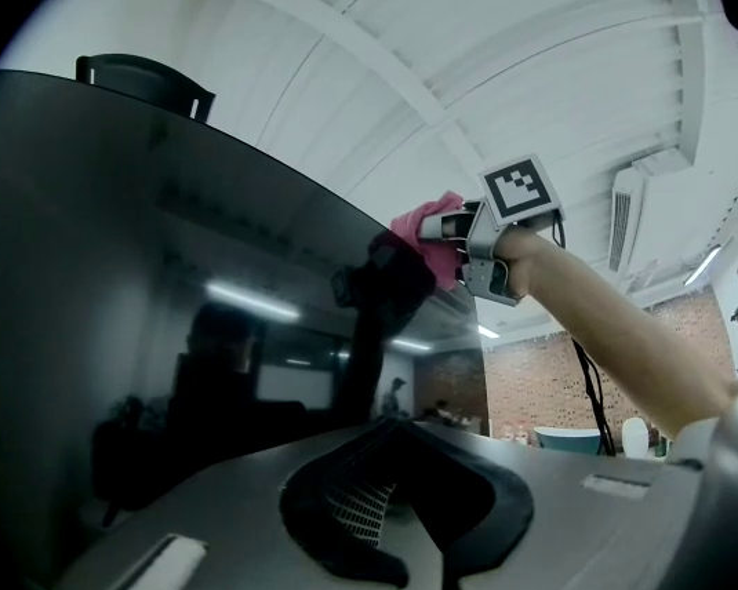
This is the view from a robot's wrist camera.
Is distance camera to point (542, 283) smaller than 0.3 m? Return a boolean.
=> true
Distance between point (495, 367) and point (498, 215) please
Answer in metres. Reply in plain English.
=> The 3D distance between point (495, 367) and point (498, 215) comes to 4.53 m.
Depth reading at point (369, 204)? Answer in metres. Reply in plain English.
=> The depth of point (369, 204) is 1.64 m.
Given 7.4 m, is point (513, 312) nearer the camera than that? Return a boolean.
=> true
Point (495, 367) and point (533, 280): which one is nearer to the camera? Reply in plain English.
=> Comparing point (495, 367) and point (533, 280), the smaller distance from the camera belongs to point (533, 280).
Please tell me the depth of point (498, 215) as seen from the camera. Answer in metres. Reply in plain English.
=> The distance from the camera to point (498, 215) is 0.18 m.
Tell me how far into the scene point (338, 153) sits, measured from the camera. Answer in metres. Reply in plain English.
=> In camera coordinates, point (338, 153) has a depth of 1.27 m.
